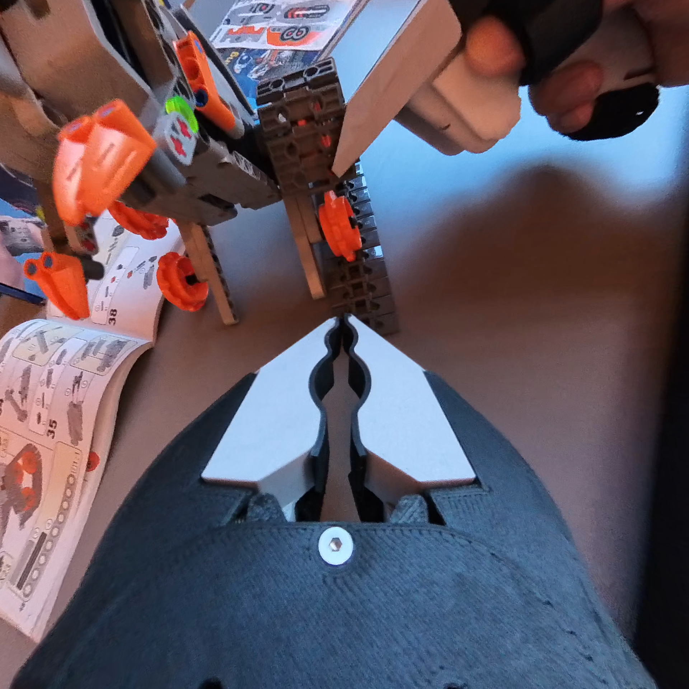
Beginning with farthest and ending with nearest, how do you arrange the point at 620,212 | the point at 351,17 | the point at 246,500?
the point at 351,17 → the point at 620,212 → the point at 246,500

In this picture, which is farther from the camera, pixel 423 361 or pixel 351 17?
pixel 351 17

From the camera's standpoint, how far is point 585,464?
127 millimetres

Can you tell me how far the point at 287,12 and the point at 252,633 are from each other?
0.460m

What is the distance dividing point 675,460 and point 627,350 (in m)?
0.049

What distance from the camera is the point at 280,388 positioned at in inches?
3.54

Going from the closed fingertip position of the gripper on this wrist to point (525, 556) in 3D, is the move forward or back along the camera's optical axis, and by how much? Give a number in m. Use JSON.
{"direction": "back", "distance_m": 0.101}

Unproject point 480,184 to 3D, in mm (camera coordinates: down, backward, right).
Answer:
(-101, -183, 86)

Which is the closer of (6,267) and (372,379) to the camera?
(372,379)

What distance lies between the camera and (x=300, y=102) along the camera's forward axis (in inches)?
5.17

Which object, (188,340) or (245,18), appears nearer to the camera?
(188,340)

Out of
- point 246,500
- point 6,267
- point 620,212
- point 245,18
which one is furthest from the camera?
point 245,18

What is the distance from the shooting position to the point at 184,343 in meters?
0.206

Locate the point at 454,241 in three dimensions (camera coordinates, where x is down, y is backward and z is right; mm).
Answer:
(-63, -176, 67)

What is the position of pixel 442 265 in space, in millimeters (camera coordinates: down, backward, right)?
(-48, -174, 59)

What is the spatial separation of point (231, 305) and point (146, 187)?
0.131 m

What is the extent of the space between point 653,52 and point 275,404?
211mm

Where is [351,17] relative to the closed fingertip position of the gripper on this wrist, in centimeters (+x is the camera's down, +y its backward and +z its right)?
(-28.8, -11.5, 0.7)

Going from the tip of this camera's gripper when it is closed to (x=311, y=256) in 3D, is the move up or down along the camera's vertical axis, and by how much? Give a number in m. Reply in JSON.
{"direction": "up", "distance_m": 0.039}

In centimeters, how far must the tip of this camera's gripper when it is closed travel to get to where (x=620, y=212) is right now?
16.0

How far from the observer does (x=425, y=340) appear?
163mm

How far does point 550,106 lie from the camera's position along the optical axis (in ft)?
0.462

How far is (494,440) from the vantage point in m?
0.073

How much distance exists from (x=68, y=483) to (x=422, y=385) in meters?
0.240

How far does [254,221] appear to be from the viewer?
0.735 ft

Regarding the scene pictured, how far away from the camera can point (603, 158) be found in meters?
0.167

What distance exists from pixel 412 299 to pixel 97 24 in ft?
0.499
